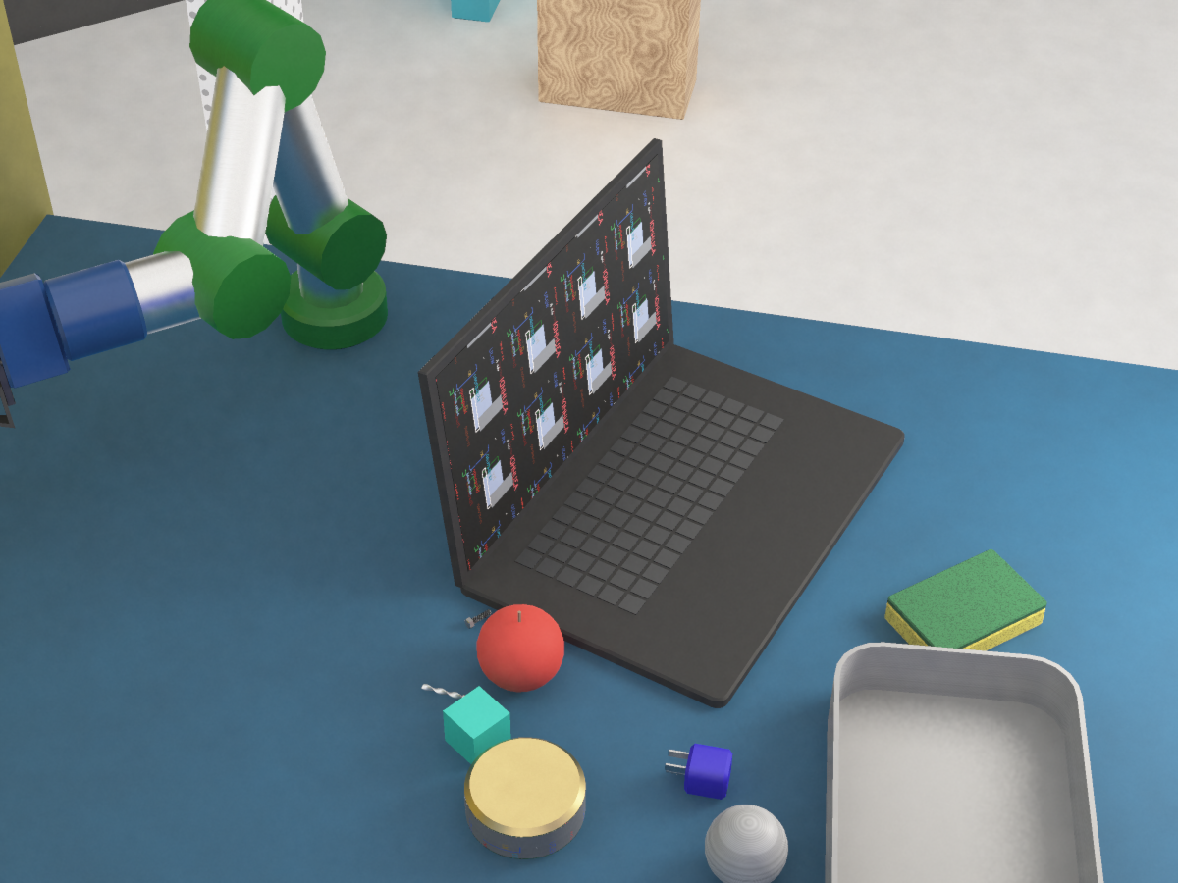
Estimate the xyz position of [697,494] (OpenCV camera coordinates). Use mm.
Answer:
(90, 44, 1511)

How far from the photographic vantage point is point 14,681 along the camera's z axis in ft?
4.519

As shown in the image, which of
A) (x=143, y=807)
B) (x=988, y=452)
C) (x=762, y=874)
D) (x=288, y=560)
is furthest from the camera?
(x=988, y=452)

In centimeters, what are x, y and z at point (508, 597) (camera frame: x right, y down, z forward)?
(-6.3, 12.3, 142.7)

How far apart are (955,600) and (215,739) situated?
57.2 centimetres

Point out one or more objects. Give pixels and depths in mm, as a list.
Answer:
- plug [704,770]: 1286 mm
- block [475,724]: 1307 mm

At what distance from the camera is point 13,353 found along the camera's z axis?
1384 mm

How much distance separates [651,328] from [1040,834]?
0.563m

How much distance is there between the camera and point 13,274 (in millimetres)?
1744

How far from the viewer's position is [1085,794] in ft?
4.111

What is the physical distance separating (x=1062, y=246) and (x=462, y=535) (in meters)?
1.728

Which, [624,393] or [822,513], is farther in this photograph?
[624,393]

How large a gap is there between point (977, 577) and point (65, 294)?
73.7cm

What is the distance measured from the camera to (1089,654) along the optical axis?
4.607 feet

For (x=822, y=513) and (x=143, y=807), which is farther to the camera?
(x=822, y=513)

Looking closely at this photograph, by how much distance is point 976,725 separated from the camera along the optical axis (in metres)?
1.349

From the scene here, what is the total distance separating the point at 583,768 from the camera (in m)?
1.322

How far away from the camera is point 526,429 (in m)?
1.454
